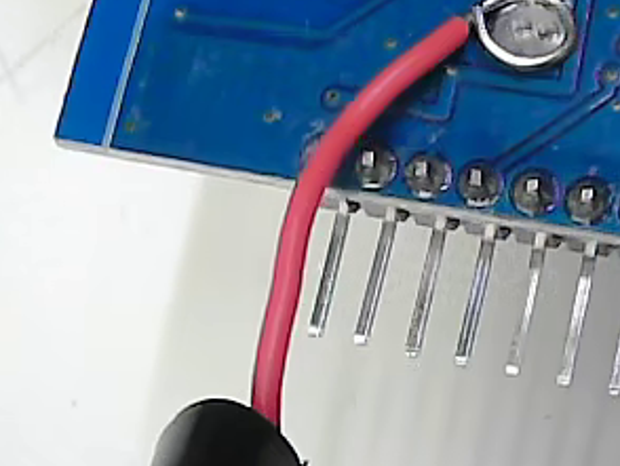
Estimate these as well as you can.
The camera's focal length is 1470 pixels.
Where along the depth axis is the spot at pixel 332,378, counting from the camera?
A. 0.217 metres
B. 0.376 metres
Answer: A
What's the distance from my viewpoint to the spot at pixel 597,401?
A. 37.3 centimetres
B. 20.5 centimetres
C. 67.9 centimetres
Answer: B
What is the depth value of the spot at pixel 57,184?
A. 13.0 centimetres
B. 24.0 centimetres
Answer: B
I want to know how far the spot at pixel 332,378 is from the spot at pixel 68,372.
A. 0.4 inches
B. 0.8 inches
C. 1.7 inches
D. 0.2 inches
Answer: C
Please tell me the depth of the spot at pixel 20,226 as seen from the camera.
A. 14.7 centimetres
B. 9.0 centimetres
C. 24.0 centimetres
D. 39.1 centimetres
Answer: C
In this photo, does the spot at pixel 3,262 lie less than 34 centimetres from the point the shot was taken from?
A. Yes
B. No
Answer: A
